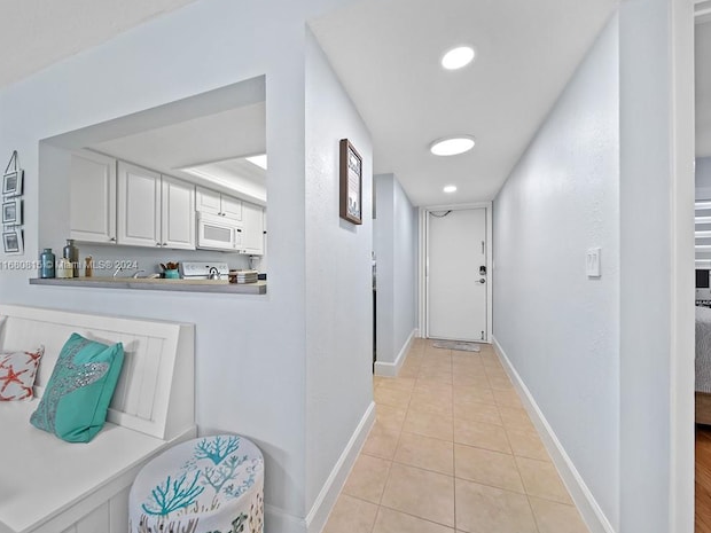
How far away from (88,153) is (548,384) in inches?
148

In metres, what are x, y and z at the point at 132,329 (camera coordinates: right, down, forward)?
(-1.06, 0.30, 1.35)

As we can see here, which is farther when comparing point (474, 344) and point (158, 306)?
point (474, 344)

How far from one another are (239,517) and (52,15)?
2.43m

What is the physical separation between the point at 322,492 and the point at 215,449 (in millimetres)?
513

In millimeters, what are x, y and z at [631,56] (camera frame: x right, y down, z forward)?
(960, -731, 985)

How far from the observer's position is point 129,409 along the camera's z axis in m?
1.28

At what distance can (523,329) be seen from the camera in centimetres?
239

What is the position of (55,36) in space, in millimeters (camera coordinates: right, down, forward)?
(-1652, -1271, 1557)

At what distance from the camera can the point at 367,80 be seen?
1492 millimetres

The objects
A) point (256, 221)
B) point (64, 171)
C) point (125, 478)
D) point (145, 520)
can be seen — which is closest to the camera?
point (145, 520)

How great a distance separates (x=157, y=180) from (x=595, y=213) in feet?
11.2

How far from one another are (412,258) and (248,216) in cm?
244

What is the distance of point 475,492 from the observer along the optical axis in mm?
1424

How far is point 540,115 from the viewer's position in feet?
5.85

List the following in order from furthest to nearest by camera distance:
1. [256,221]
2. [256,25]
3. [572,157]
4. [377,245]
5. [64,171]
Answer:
[256,221] → [377,245] → [64,171] → [572,157] → [256,25]

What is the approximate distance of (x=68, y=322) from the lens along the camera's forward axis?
1541 millimetres

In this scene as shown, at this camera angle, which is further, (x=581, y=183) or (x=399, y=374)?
(x=399, y=374)

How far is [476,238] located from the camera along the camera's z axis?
13.9 feet

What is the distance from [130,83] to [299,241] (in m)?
1.37

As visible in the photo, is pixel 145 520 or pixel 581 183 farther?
pixel 581 183

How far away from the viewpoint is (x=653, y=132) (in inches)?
37.4

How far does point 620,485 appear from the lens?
1029 mm
